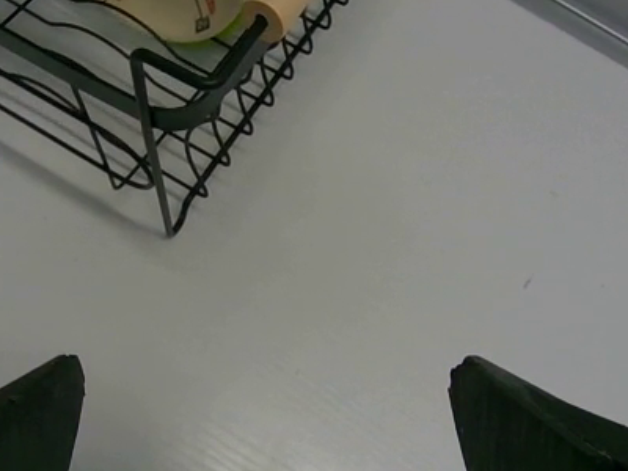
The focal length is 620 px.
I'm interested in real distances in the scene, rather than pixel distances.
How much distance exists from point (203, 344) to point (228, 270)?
1.94 inches

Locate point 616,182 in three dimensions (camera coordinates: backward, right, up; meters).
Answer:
(-0.461, 0.218, 0.037)

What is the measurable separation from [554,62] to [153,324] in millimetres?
366

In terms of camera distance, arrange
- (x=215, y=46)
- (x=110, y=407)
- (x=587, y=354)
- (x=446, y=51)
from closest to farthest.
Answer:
(x=110, y=407), (x=587, y=354), (x=215, y=46), (x=446, y=51)

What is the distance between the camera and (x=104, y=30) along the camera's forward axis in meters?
0.436

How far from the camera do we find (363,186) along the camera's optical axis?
423 mm

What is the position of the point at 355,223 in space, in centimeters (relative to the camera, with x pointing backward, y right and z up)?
(-41.0, 2.7, 0.7)

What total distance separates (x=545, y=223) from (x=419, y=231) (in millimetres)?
92

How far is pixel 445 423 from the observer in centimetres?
36.6

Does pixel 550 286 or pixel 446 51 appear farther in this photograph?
pixel 446 51

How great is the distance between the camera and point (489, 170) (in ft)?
1.461

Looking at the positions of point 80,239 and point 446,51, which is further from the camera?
point 446,51

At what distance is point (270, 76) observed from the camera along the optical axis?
444mm

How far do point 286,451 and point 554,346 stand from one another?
0.186 m

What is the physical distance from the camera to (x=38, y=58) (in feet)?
0.834

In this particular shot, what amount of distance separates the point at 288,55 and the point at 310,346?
0.210m

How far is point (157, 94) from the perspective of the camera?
0.422m

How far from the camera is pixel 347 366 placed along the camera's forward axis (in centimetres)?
36.9

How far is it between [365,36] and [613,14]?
23.8 centimetres

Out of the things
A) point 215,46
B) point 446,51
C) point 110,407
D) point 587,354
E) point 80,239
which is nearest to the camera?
point 110,407

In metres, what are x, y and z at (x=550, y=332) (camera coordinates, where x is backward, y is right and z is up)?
(-0.403, 0.152, -0.063)

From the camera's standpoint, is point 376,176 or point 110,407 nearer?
point 110,407

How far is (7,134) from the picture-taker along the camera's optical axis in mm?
392
